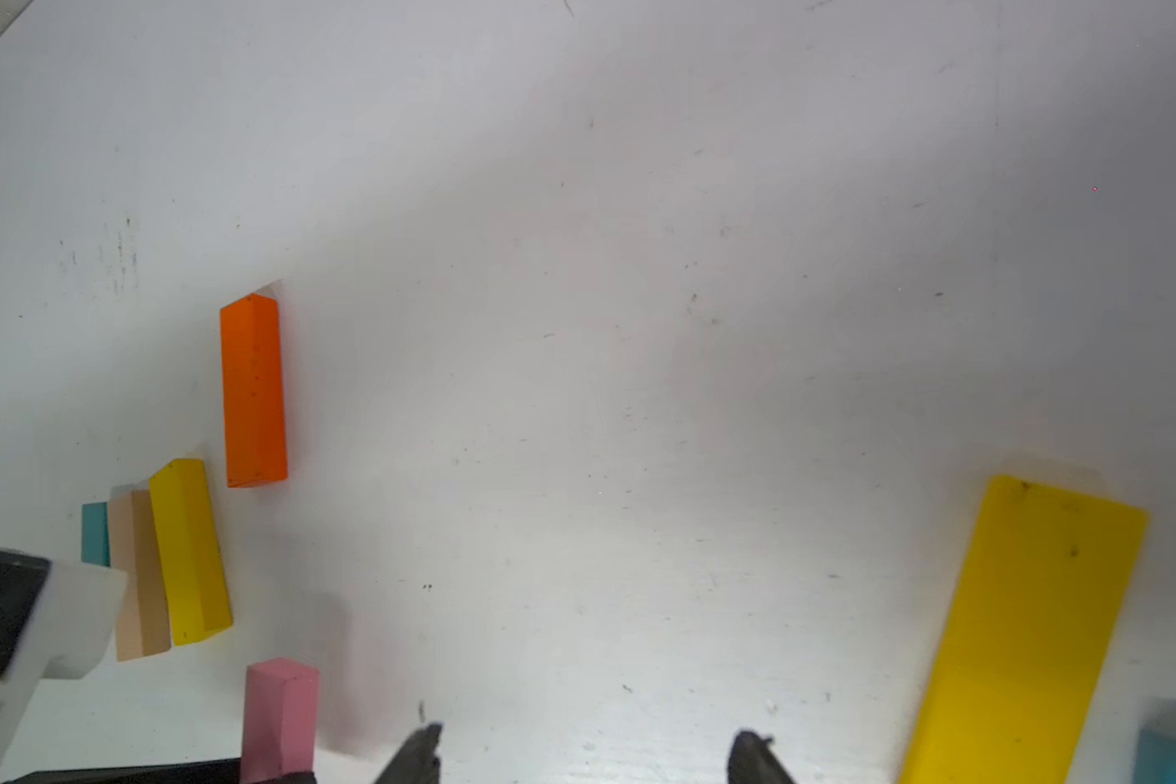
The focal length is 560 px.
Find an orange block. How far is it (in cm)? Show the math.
Location: (253, 370)
Opposite edges: (248, 296), (258, 484)
Size in pixels = sqrt((258 - 248)**2 + (484 - 296)**2) = 188 px
Physical size ~ 8.9 cm
Depth = focal length * physical size / size in pixels = 560 * 8.9 / 188 = 26.5 cm
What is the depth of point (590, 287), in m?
0.209
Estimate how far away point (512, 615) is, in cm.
21.6
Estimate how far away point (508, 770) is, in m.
0.214
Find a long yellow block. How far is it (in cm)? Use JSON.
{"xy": [1054, 543], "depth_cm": 13.7}
